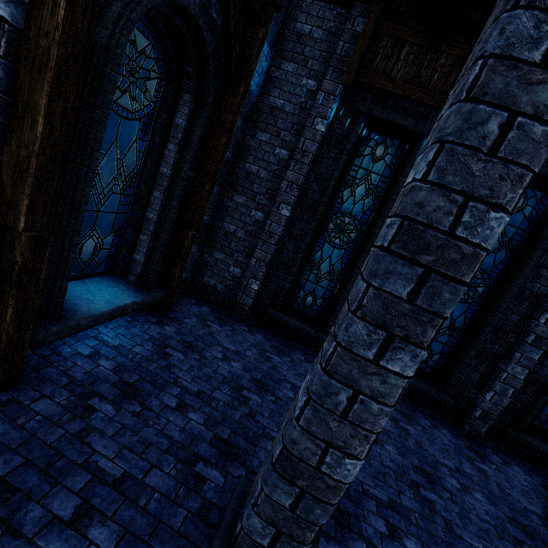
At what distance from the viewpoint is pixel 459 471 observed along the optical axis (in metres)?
4.83

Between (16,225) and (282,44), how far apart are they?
623 centimetres

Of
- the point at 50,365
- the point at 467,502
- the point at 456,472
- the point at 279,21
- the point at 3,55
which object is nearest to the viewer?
the point at 3,55

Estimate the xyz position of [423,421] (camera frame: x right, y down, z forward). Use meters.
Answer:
(3.23, 3.19, 5.91)

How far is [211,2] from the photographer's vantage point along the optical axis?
12.6 feet

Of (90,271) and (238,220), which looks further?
(238,220)

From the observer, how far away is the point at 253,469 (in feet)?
10.9

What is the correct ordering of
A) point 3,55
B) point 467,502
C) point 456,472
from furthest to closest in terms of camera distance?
point 456,472 → point 467,502 → point 3,55

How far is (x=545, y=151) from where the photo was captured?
1.29 m

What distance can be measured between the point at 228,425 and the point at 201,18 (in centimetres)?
564

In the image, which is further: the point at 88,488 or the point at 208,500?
the point at 208,500

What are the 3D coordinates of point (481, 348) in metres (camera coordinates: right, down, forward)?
(4.59, 1.66, 6.05)

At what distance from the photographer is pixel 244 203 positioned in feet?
21.7

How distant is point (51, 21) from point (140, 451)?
395 cm

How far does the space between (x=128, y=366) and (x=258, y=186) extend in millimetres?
4583

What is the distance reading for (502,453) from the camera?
19.7 feet

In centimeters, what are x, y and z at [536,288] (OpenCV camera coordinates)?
(541, 29, 565)

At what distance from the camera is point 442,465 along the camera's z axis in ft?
15.7

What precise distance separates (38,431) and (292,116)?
6680 millimetres

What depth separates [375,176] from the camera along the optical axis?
627 centimetres

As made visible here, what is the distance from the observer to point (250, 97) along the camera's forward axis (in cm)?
592

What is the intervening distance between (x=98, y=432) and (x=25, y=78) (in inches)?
134

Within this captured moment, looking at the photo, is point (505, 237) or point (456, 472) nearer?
point (456, 472)
